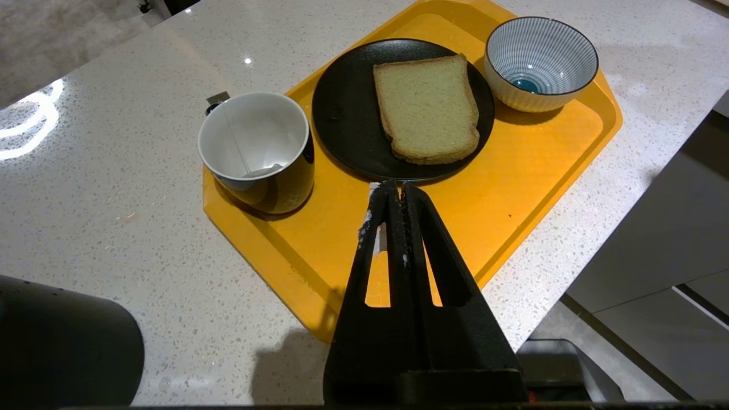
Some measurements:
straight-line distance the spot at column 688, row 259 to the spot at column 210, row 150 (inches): 32.7
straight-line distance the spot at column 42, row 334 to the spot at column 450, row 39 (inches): 19.9
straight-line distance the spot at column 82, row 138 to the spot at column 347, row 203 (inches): 12.8
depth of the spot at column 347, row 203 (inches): 14.9
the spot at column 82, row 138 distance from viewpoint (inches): 16.8
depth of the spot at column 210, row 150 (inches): 12.1
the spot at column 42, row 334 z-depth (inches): 8.8
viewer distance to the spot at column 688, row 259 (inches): 26.7
